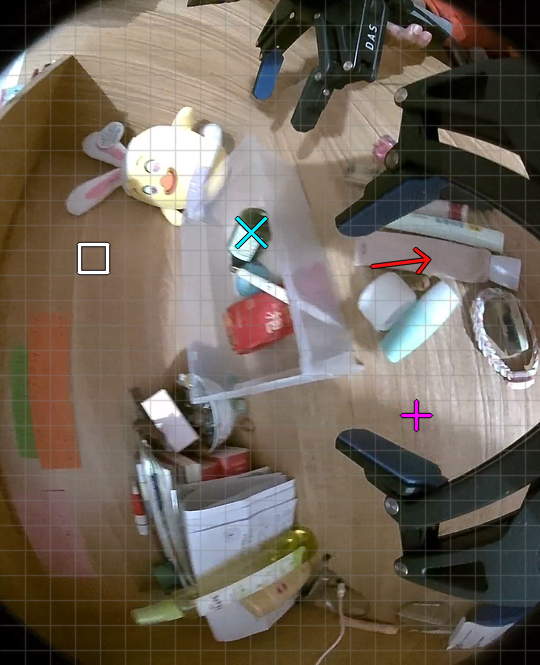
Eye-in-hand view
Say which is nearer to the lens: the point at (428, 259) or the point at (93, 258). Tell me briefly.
The point at (428, 259) sits closer.
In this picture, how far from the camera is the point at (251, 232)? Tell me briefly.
Roughly 244 mm.
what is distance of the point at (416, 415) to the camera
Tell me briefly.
167 mm or so.
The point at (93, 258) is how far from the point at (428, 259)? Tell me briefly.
roughly 420 mm
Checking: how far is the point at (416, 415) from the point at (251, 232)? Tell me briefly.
Roughly 225 mm in a straight line.
